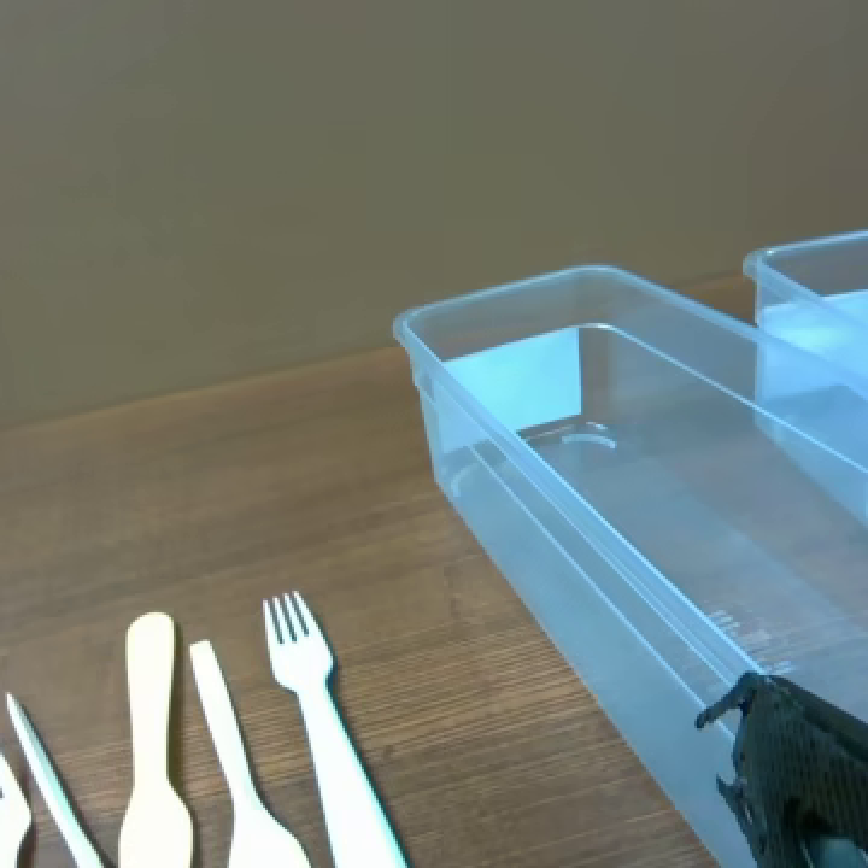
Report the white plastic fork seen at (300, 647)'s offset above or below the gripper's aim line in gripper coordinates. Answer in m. Down 0.170 m.
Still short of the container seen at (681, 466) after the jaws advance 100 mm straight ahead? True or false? True.
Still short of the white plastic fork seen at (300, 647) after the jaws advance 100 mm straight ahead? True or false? True.
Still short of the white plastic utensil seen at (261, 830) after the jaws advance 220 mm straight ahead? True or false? False.
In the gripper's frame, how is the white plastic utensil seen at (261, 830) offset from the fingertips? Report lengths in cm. Left 3.7 cm, down 17.7 cm, forward 11.7 cm.
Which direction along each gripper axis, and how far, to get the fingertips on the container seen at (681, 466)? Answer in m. Right 0.169 m, down 0.128 m, forward 0.302 m.
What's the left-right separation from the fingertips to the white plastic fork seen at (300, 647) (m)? Left 0.030 m.
